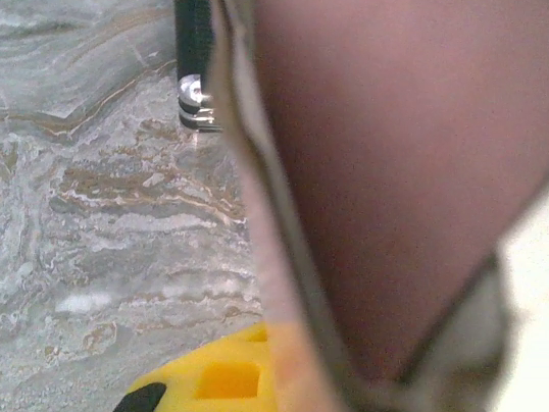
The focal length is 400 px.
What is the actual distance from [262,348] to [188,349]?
8.59 inches

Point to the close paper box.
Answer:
[388,150]

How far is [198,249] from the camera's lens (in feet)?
0.976

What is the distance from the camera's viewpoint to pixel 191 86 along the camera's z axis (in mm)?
265

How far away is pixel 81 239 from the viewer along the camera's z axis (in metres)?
0.284

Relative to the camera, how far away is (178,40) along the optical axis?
277mm

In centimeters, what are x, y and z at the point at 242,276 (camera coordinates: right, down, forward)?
(-2.3, 5.2, 29.8)

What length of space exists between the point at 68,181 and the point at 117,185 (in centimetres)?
3.4

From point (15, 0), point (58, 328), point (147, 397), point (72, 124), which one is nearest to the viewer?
point (147, 397)

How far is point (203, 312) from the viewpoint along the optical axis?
28.5 centimetres

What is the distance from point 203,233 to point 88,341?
0.336 ft

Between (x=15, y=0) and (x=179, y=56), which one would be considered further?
(x=15, y=0)

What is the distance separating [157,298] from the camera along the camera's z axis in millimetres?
282

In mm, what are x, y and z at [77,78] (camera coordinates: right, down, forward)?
(-157, -102, 319)

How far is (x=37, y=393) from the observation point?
253 mm

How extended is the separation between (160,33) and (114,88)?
0.068 m

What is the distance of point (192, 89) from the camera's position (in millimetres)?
266

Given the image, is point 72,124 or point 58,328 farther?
point 72,124
